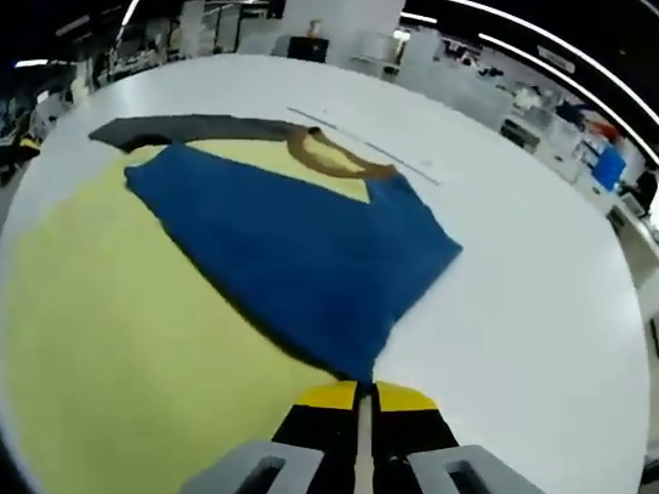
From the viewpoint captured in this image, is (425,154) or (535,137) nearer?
(425,154)

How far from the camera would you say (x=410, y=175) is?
282 millimetres

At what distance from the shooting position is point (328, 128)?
34.6cm

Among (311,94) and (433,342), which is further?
(311,94)

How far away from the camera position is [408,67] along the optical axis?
805 mm

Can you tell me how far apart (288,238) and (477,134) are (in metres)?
0.61

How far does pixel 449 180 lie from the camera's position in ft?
0.97

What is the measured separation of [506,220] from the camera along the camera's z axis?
25.9 cm

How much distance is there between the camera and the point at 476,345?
140 mm

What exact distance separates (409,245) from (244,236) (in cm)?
12.1

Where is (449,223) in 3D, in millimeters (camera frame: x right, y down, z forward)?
(114, -23, 227)

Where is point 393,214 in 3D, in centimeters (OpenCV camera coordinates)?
(5.5, -2.8, 21.5)

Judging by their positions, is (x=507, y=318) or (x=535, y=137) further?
(x=535, y=137)

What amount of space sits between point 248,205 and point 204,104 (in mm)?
347

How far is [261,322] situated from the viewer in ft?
0.44

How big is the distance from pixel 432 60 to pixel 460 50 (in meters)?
2.91

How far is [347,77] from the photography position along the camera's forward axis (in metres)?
0.74
